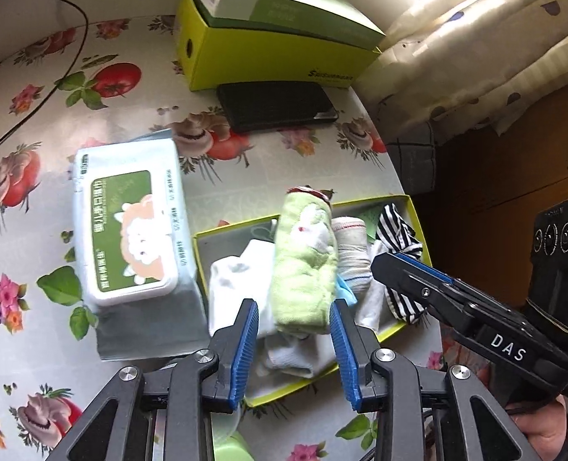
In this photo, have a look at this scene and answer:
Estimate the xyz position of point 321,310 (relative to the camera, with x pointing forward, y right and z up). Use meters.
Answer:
(0.171, 0.025, -0.055)

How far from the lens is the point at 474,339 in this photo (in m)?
0.086

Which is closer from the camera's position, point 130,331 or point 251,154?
point 130,331

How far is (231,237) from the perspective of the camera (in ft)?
0.721

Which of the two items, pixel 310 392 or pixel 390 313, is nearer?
pixel 310 392

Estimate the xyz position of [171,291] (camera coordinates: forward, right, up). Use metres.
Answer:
(0.152, -0.073, -0.039)

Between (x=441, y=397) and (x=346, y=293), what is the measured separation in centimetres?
15.1

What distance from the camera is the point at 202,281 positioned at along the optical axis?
0.191 m

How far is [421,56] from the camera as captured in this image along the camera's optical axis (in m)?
0.305

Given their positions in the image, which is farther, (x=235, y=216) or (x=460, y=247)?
(x=460, y=247)

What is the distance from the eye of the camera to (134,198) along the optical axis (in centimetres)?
15.5

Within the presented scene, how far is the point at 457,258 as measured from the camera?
87.3cm

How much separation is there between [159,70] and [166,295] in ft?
0.933

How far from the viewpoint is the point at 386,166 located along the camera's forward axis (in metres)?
0.368

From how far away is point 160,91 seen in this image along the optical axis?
0.824ft

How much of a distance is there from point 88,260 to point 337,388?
0.271 m

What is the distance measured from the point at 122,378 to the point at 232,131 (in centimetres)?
26.9

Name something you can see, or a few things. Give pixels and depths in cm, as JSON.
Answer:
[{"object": "black phone", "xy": [277, 104], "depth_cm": 30.3}, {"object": "yellow-green tray", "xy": [414, 220], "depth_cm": 32.3}, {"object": "green box", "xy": [277, 40], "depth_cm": 23.5}, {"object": "green plush towel roll", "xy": [302, 270], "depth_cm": 18.4}]
